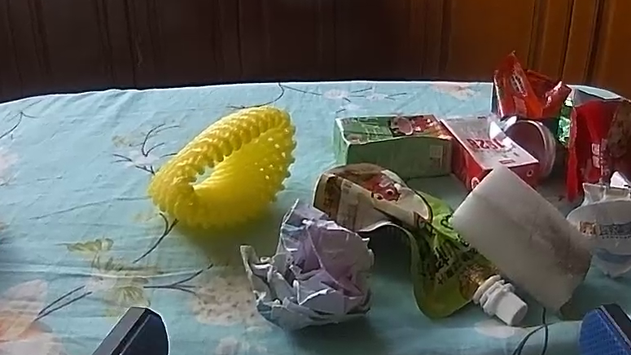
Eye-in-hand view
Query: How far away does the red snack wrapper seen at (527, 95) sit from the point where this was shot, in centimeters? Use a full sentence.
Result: The red snack wrapper seen at (527, 95) lies at roughly 40.9 centimeters from the camera.
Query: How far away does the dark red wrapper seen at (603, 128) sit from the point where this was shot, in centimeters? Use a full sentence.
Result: The dark red wrapper seen at (603, 128) lies at roughly 35.8 centimeters from the camera.
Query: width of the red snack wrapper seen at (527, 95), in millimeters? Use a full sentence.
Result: The width of the red snack wrapper seen at (527, 95) is 43 millimeters.
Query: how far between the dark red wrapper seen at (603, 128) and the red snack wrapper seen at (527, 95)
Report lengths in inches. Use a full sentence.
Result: The direct distance between the dark red wrapper seen at (603, 128) and the red snack wrapper seen at (527, 95) works out to 2.9 inches.
